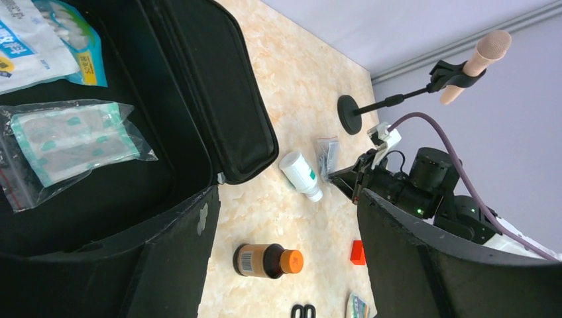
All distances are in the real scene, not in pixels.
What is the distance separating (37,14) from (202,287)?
28.0cm

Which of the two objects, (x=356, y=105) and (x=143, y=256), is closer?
(x=143, y=256)

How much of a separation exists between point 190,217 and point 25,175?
8.92 inches

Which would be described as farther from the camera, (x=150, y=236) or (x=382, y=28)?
(x=382, y=28)

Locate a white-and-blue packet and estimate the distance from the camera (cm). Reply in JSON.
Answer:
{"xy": [36, 43], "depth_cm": 23.8}

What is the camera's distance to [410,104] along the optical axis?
95.3 cm

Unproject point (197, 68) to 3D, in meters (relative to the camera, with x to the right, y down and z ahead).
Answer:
(-0.092, -0.095, 0.299)

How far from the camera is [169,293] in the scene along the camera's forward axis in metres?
0.089

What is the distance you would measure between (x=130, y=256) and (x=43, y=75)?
254mm

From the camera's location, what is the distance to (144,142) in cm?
31.2

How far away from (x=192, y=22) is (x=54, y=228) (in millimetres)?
251

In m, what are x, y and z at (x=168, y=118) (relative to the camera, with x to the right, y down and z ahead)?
(-0.132, -0.045, 0.322)

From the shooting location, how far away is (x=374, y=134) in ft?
1.607

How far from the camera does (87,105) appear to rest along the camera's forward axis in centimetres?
28.8

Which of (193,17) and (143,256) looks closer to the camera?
(143,256)

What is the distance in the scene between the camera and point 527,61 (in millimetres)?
763

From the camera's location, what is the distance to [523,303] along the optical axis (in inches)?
1.90

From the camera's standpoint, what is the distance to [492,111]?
2.655ft
